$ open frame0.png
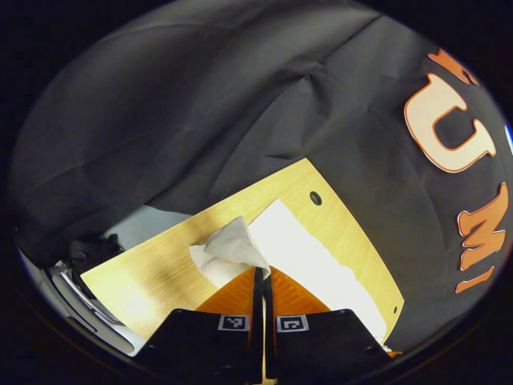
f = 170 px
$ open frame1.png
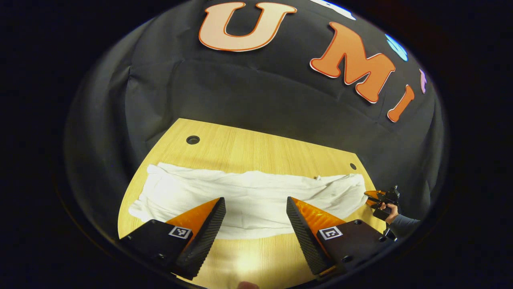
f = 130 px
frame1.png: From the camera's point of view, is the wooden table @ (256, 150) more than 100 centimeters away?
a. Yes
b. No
b. No
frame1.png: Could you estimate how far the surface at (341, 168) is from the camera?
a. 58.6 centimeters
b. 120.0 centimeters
a. 58.6 centimeters
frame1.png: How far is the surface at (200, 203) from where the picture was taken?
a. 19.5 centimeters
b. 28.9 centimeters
b. 28.9 centimeters
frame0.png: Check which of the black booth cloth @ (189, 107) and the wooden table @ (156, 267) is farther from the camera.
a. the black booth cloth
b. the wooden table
a. the black booth cloth
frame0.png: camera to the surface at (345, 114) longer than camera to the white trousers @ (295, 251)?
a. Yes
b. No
a. Yes
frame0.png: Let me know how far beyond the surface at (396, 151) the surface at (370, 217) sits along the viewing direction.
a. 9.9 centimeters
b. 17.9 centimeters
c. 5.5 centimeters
b. 17.9 centimeters
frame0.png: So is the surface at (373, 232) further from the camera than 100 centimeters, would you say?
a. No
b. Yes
a. No
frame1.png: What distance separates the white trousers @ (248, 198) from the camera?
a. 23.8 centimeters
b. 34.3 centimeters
b. 34.3 centimeters
